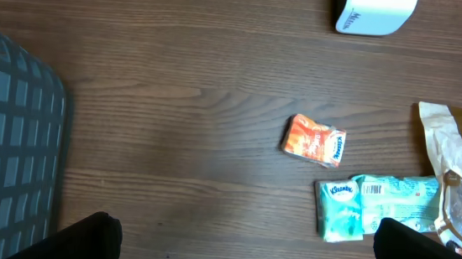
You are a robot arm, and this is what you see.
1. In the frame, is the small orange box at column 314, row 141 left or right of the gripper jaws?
Right.
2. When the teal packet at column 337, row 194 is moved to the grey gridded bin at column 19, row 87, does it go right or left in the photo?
Left.
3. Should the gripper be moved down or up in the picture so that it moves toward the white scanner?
Up.
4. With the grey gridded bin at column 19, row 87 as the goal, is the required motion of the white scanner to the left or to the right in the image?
Left.
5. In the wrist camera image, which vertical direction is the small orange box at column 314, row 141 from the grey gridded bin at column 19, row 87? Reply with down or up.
Down.
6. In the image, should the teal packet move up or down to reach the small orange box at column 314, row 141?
Up.
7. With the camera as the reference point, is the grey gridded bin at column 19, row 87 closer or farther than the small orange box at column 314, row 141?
Closer.
